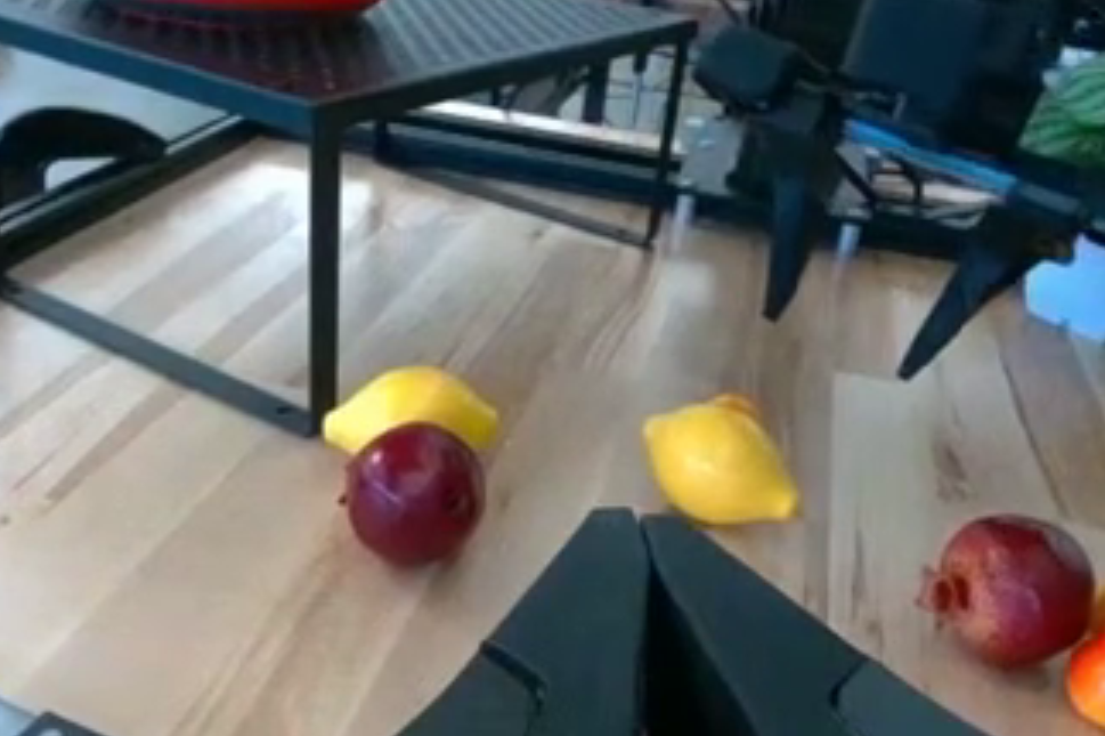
Suppose you trimmed away the right half of the picture. Would most of the fruit located at 1007,590 remain?
No
Seen from the camera, does reaching the yellow lemon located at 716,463 from its right put the hand between the fruit located at 1007,590 and the yellow lemon?
Yes
